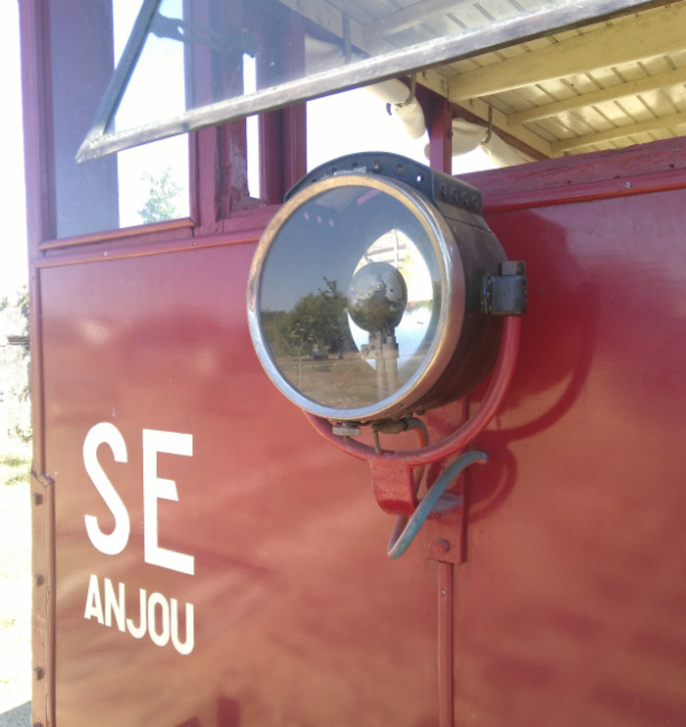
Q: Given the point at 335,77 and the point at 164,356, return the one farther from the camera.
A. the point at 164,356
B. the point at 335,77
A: A
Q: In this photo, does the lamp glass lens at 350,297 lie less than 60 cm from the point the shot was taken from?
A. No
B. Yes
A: A
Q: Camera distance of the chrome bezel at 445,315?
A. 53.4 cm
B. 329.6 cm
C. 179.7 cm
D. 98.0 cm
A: D
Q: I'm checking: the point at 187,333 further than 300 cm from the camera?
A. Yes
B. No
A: B
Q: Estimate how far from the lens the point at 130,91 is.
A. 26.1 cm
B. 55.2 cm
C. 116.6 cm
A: C
